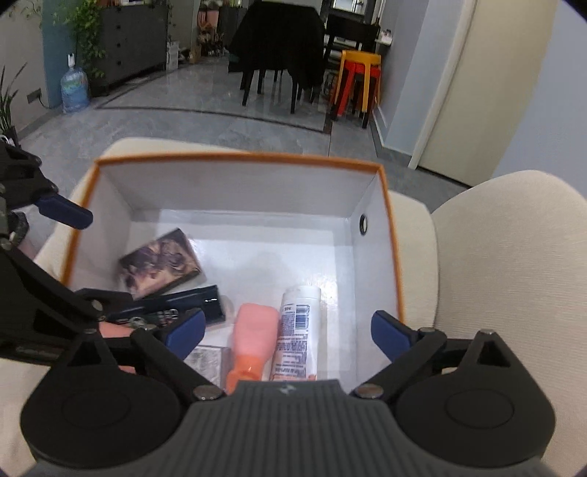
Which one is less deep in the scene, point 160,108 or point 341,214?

point 341,214

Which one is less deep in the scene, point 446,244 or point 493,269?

point 493,269

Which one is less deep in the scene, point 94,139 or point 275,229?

point 275,229

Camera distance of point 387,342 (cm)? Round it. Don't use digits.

ten centimetres

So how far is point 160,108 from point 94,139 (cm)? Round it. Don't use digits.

fifty-five centimetres

